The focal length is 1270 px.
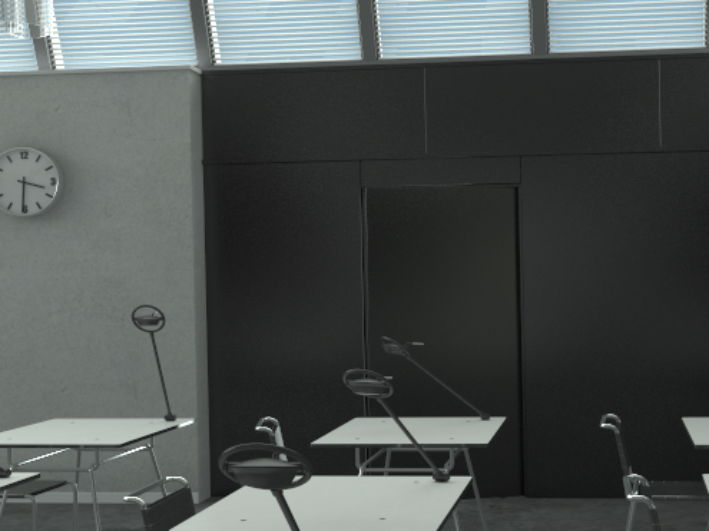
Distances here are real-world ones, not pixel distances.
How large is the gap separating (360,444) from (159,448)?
9.23 ft

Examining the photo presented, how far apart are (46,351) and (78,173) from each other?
1.05m

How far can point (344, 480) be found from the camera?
4.07m

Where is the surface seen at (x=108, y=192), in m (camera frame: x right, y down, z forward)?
(-1.42, -0.42, 7.53)

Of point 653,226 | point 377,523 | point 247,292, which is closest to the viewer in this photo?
point 377,523

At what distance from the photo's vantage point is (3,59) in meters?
7.91

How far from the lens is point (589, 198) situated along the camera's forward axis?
7.19 meters

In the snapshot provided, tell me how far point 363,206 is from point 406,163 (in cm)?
36

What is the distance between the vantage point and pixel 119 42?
7.74 m

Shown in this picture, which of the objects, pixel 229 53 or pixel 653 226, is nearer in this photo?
pixel 653 226

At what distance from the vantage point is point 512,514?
6.80 metres

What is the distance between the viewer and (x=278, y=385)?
7556mm

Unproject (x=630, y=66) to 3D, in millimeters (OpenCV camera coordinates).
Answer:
(1573, -1135, 7148)

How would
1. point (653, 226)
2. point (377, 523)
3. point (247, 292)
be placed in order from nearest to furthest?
1. point (377, 523)
2. point (653, 226)
3. point (247, 292)

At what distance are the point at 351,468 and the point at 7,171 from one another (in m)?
2.64

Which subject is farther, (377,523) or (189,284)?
(189,284)

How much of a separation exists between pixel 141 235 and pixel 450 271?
1.80 metres

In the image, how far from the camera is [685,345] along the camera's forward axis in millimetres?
7077

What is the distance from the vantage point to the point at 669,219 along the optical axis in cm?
710

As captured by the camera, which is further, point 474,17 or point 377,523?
point 474,17

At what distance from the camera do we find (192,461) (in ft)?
24.4

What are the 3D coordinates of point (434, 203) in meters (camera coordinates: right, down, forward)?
(0.46, -0.35, 7.27)

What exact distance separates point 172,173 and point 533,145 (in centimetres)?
209
